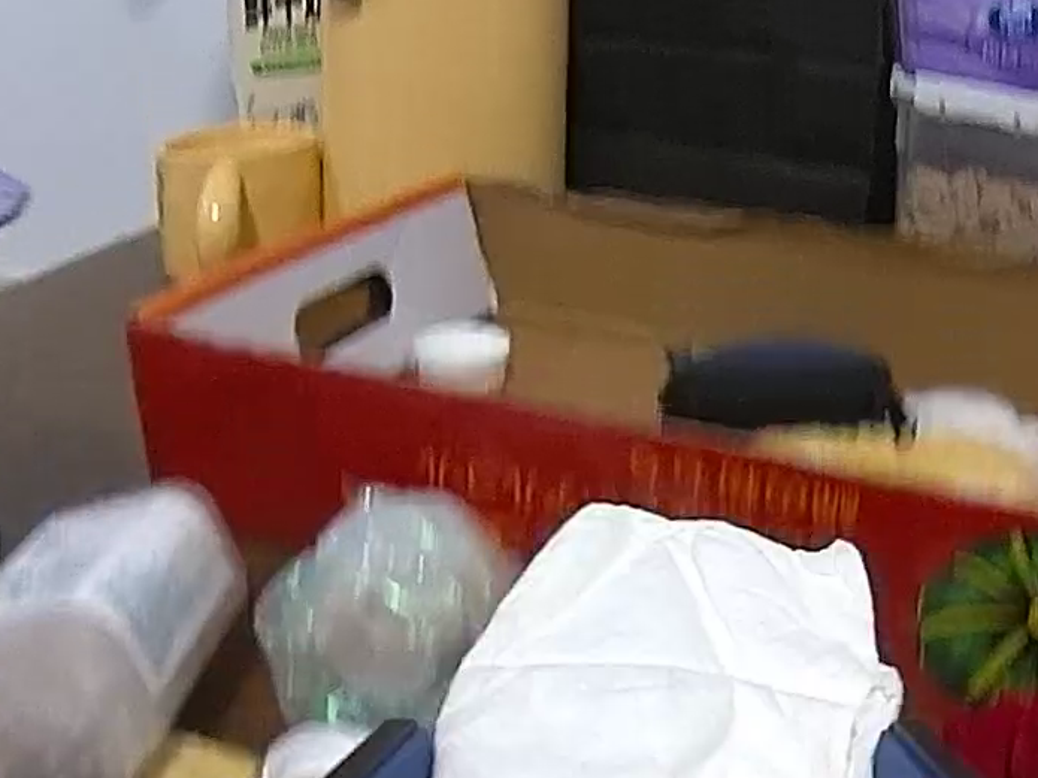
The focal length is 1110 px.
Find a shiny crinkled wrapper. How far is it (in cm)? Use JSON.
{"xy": [384, 598], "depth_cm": 24.3}
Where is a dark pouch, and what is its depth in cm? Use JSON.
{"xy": [780, 381], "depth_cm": 31.8}
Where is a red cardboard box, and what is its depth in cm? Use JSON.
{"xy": [578, 469], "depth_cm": 28.4}
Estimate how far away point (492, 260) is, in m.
0.526
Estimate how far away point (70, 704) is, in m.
0.214
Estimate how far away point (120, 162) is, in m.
0.960
